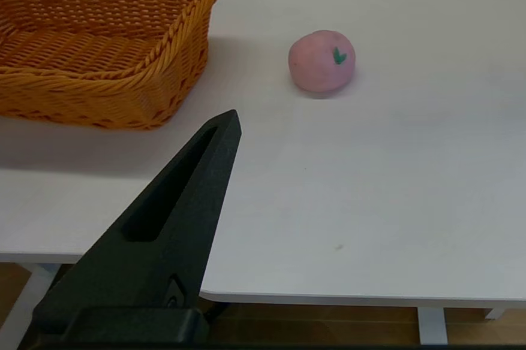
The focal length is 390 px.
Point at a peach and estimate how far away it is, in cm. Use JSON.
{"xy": [321, 61], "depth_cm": 33.7}
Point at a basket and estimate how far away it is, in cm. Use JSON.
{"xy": [87, 39], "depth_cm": 41.2}
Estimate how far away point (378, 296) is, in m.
0.240
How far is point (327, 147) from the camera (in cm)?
31.9
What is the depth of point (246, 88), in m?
0.363
